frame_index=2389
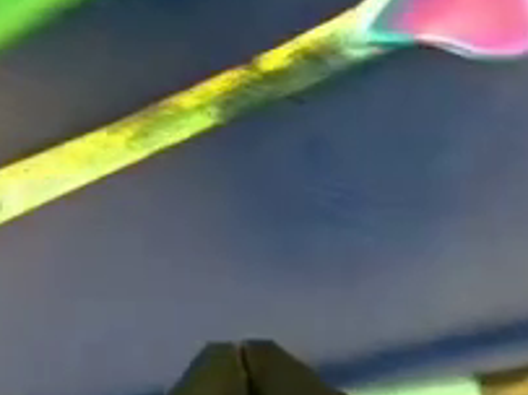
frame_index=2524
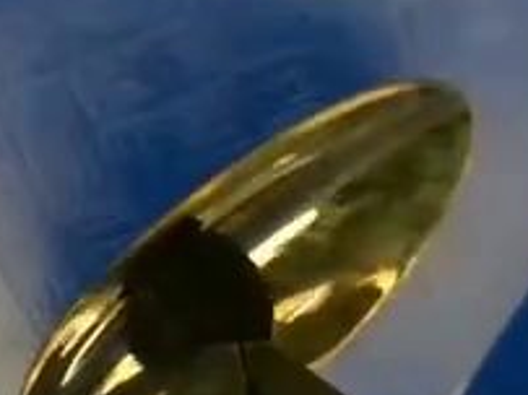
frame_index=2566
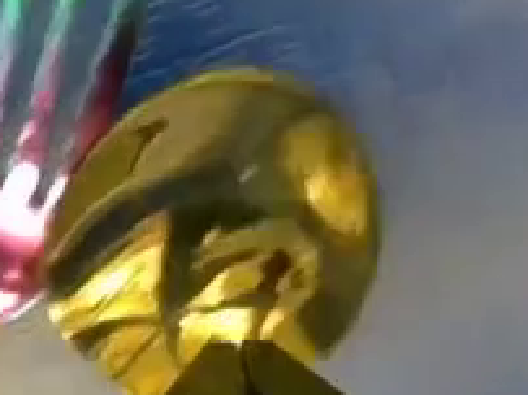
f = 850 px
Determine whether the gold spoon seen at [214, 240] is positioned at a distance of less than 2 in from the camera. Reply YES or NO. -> NO
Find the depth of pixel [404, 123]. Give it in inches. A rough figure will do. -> 4 in
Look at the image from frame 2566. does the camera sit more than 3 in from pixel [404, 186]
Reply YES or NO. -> YES
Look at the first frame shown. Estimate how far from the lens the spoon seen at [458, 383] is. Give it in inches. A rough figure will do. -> 5 in
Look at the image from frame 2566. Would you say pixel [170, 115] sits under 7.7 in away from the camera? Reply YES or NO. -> YES
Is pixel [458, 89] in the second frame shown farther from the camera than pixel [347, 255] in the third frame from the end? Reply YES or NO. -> NO
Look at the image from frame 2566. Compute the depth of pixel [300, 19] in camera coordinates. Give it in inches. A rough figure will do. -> 4 in
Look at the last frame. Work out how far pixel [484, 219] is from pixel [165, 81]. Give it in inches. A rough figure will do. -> 2 in
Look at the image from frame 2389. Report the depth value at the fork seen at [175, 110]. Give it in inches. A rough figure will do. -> 5 in
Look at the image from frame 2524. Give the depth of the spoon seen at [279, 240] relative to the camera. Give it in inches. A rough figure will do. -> 4 in
